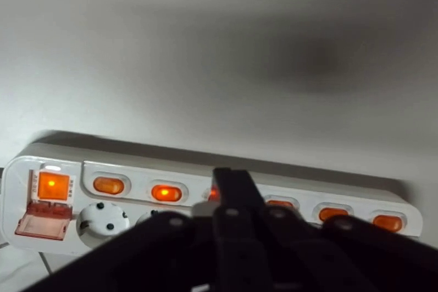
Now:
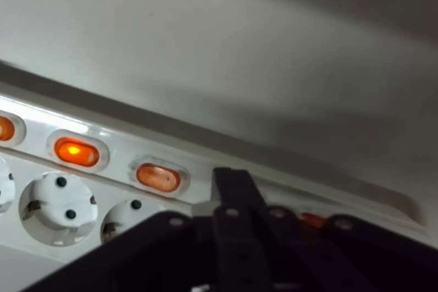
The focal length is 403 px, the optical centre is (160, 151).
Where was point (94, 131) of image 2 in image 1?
[176, 177]
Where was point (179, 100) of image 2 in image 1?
[225, 141]
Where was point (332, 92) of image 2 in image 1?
[332, 118]
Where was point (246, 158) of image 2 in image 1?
[283, 174]
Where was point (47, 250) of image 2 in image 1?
hidden
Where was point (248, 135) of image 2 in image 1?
[277, 157]
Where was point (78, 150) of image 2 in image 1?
[167, 191]
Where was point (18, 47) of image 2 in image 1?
[108, 124]
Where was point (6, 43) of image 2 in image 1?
[100, 123]
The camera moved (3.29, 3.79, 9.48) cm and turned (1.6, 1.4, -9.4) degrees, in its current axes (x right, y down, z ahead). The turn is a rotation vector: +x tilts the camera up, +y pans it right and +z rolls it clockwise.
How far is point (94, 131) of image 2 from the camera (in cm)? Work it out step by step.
In image 1: (176, 177)
Lens distortion: small
Without the rotation = (176, 177) rotated by (-1.6, -1.4, 9.4) degrees = (161, 190)
Shift in x = 161 − 94 = 67 px
Pixels from centre = 161 − 160 = 1 px
Depth = (focal length × move right − pixels from centre × move ahead) ÷ shift = (403 × 3.29 − 1 × 9.48) ÷ 67 = (1325.87 − 9.48) ÷ 67 = 1316.39 ÷ 67 = 19.6 cm
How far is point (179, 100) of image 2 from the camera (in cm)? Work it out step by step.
In image 1: (225, 141)
Lens distortion: small
Without the rotation = (225, 141) rotated by (-1.6, -1.4, 9.4) degrees = (215, 162)
Shift in y = 162 − 100 = 62 px
Pixels from centre = 162 − 151 = 11 px
Depth = (focal length × move down − pixels from centre × move ahead) ÷ shift = (403 × 3.79 − 11 × 9.48) ÷ 62 = (1527.37 − 104.28) ÷ 62 = 1423.09 ÷ 62 = 23.0 cm
